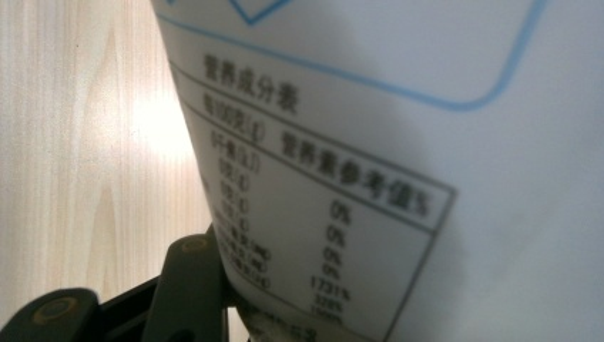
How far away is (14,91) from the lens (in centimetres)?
11.8

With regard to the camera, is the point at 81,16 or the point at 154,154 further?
the point at 154,154

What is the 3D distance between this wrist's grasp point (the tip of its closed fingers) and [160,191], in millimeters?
152

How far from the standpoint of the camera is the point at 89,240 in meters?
0.16

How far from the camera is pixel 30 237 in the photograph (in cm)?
12.6

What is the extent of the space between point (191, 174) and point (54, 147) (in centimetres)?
13.1

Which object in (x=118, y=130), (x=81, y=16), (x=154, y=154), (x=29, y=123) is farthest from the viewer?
(x=154, y=154)

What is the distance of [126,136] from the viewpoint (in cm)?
18.1

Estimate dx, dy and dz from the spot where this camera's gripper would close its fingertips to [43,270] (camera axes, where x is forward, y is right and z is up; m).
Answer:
(0.019, -0.120, -0.034)

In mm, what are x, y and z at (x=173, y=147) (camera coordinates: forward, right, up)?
(234, -97, 19)

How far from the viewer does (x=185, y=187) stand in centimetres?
25.6

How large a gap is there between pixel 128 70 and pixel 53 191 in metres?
0.08

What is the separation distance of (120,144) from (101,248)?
0.06 metres

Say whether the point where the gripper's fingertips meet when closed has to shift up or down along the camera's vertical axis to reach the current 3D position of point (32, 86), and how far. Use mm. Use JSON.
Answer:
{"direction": "up", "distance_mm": 43}

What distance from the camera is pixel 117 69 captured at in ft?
0.57

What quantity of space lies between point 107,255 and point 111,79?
97mm

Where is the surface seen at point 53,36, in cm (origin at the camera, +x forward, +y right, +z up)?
(13.3, -10.7, 5.9)

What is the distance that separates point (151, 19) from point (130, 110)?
0.07m

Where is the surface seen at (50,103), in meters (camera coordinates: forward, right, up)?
(0.133, -0.108, 0.030)

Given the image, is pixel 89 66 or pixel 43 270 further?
pixel 89 66

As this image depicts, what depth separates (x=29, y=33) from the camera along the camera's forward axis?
123 millimetres

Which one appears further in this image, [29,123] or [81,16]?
[81,16]

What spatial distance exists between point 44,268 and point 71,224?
21 mm

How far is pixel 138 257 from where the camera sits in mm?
197

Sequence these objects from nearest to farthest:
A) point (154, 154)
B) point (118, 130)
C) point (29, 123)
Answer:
point (29, 123), point (118, 130), point (154, 154)

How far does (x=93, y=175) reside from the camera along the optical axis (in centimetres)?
15.7
